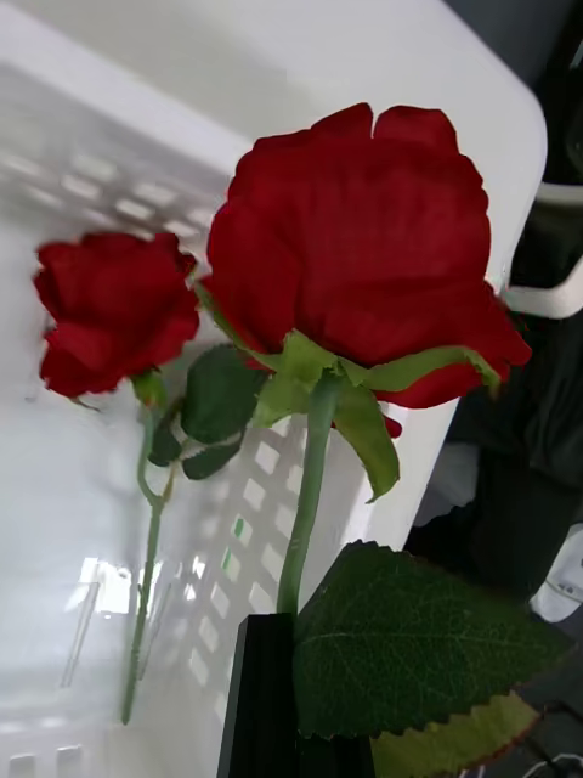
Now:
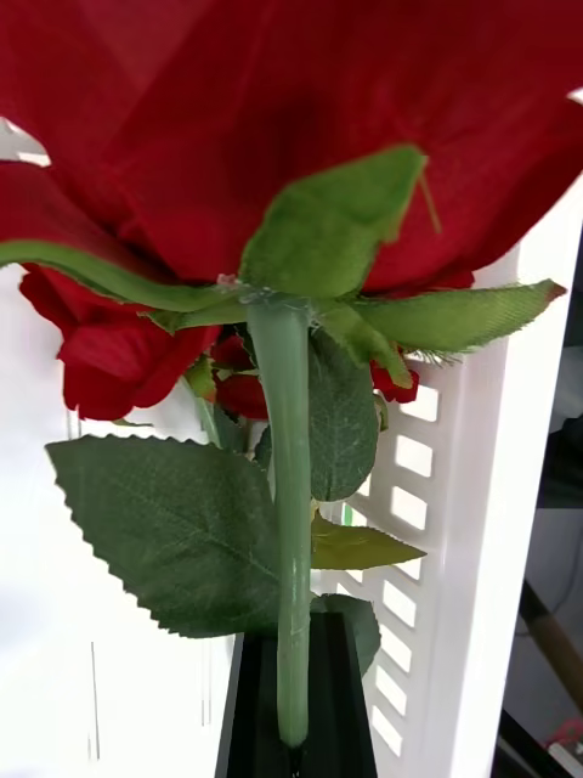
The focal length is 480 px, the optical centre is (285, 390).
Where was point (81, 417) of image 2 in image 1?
[48, 388]
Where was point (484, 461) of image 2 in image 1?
[348, 496]
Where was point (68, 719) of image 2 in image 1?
out of view
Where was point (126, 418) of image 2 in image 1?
[80, 399]
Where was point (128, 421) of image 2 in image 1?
[81, 401]
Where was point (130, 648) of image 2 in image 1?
[21, 596]
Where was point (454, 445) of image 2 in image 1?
[331, 481]
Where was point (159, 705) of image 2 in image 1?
[30, 657]
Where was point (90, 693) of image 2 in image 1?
out of view
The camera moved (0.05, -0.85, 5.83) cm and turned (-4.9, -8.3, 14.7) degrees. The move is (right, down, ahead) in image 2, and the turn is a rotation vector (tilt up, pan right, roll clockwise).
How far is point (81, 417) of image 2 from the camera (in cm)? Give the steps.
Match in image 1: (48, 388)
Lens distortion: small
Corrected for the turn = (48, 388) rotated by (4.9, 8.3, -14.7) degrees = (130, 397)
Parallax in x = 130 - 81 = 49 px
Pixels from centre = 130 - 285 = -155 px
Depth = (focal length · move right - pixels from centre · move ahead) / parallax = (480 · 0.05 - (-155) · 5.83) / 49 = (24 - (-903.65)) / 49 = 927.65 / 49 = 18.9 cm
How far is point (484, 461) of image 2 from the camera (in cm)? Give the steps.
Match in image 1: (348, 496)
Lens distortion: small
Corrected for the turn = (348, 496) rotated by (4.9, 8.3, -14.7) degrees = (439, 428)
Parallax in x = 439 - 484 = -45 px
Pixels from centre = 439 - 285 = 154 px
Depth = (focal length · move right - pixels from centre · move ahead) / parallax = (480 · 0.05 - 154 · 5.83) / (-45) = (24 - 897.82) / (-45) = -873.82 / (-45) = 19.4 cm
